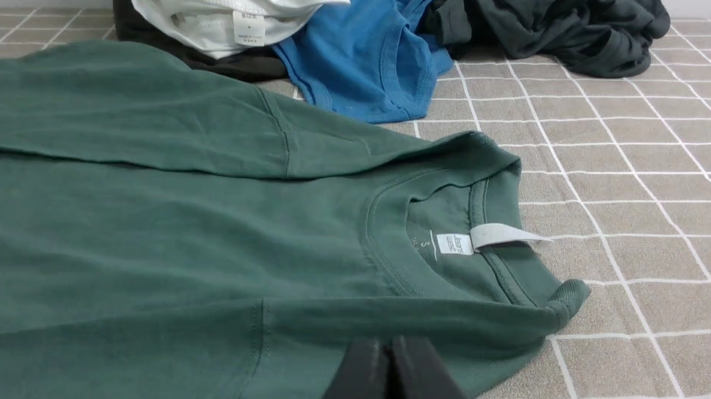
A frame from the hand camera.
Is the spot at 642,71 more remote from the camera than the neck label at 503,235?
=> yes
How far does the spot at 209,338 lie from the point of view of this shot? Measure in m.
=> ~0.313 m
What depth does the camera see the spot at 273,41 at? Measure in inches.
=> ~21.9 in
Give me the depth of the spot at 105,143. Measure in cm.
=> ~44.3 cm
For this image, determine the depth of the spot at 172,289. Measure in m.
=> ~0.339 m
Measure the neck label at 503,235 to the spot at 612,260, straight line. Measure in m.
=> ~0.059 m
